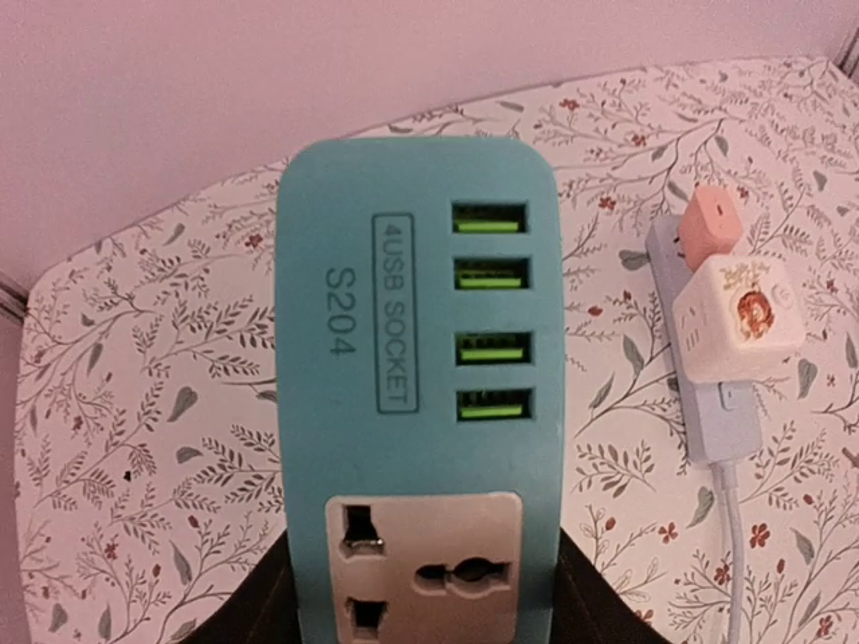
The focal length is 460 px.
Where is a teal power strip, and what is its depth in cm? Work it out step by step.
Location: (419, 298)
Opposite edges: (279, 391), (563, 391)
Size in the image = 563 − 279 = 284 px
Actual size ≈ 4.7 cm
Distance = focal length × actual size ÷ size in the image = 460 × 4.7 ÷ 284 = 7.6 cm
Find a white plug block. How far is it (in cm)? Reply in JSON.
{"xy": [738, 309], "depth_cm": 19.4}
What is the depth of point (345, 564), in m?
0.07
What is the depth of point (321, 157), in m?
0.07
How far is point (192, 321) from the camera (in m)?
0.33
